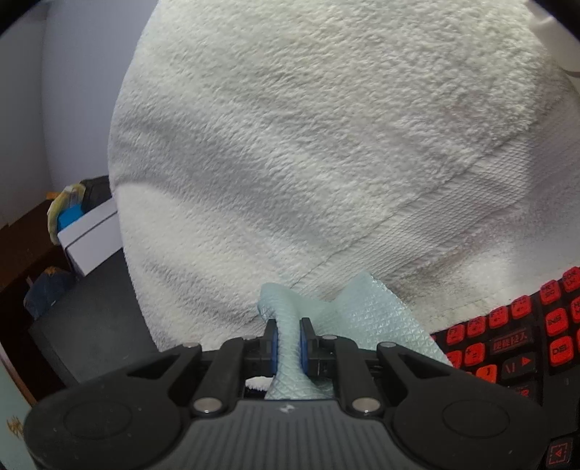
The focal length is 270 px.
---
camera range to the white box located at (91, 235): 44.0 cm
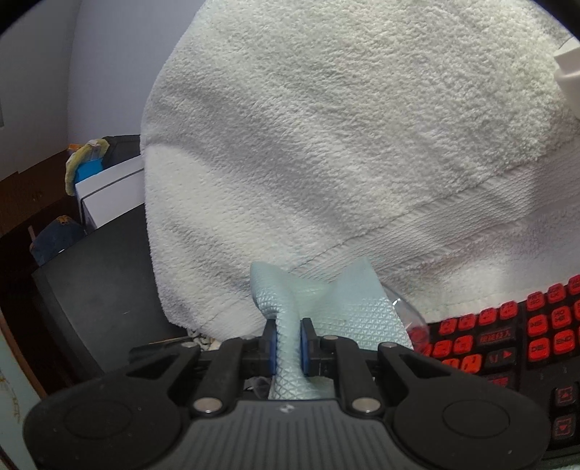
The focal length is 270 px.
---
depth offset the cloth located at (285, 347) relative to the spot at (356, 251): -13.2 cm
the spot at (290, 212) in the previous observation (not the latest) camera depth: 21.8 cm
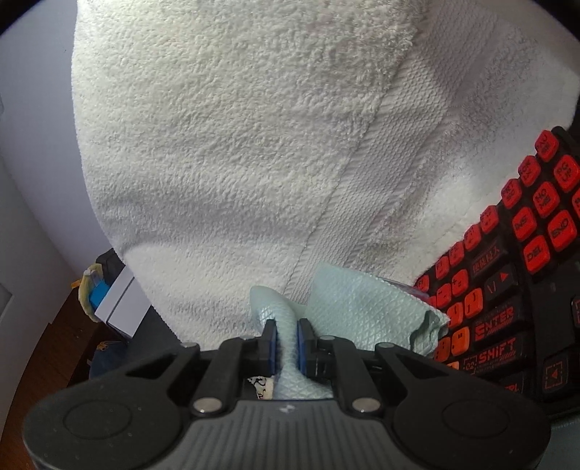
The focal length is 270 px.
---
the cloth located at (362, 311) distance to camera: 13.1 cm
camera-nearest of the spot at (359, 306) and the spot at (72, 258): the spot at (359, 306)
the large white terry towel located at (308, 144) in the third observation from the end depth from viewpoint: 18.5 cm
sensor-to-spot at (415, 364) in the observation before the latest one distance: 7.5 cm
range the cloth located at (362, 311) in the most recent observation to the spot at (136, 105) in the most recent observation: 24.3 cm
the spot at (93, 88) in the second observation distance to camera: 104.0 cm
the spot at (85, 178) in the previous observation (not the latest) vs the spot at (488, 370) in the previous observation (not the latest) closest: the spot at (488, 370) in the previous observation (not the latest)
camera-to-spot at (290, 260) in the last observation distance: 26.9 cm
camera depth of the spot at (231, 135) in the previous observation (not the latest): 25.3 cm
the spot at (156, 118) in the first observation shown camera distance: 21.2 cm
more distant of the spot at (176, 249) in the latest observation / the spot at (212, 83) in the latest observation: the spot at (176, 249) in the latest observation
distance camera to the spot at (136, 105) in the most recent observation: 18.0 cm
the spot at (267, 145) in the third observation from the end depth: 19.3 cm
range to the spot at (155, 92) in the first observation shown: 19.4 cm
